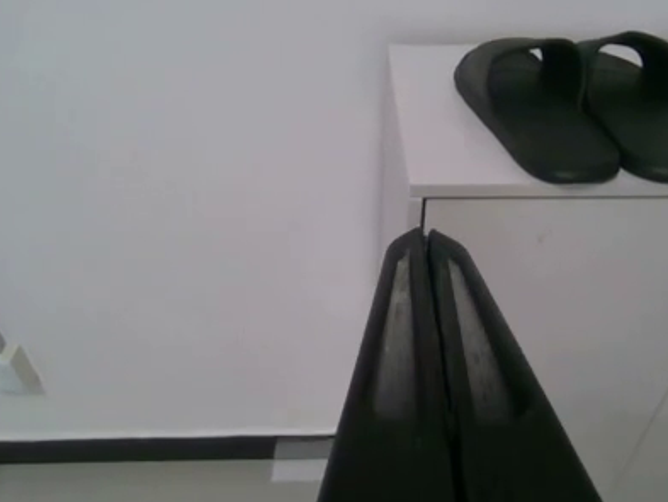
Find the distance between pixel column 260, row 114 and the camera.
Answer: It's 56.3 cm away.
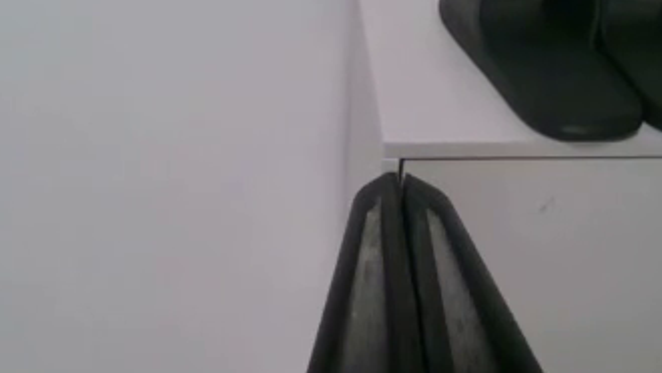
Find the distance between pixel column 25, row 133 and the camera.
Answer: It's 58.0 cm away.
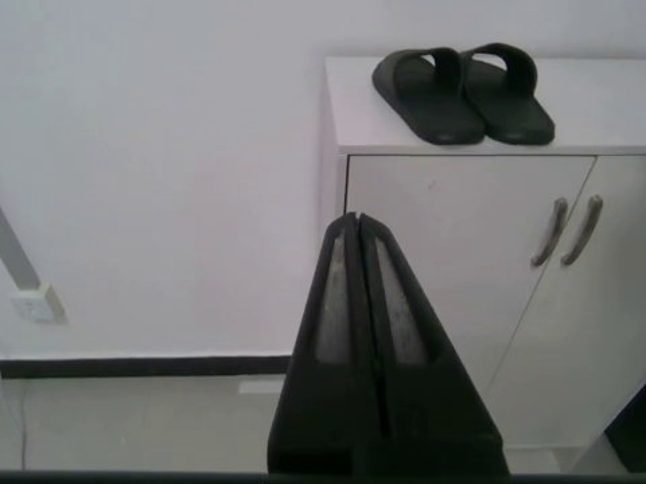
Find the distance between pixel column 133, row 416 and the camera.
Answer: It's 86.9 cm away.
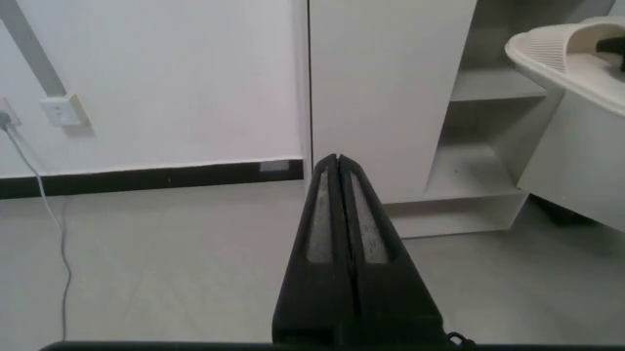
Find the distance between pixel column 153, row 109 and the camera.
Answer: It's 70.7 cm away.
